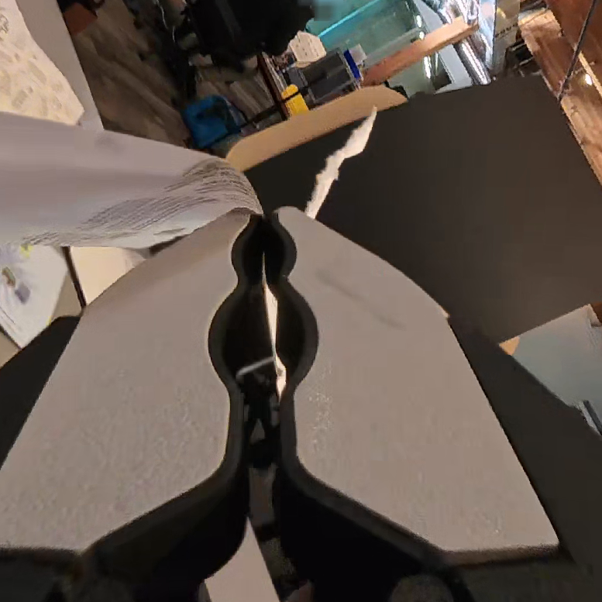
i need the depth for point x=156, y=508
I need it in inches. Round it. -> 3 in or so.
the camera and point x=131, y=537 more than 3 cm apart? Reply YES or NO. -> YES
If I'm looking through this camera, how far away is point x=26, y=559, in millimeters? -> Its depth is about 64 mm.
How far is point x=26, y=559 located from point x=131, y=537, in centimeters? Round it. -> Close to 1 cm.
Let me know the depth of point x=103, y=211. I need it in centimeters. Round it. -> Depth: 12 cm.
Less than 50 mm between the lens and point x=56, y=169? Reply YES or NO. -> NO
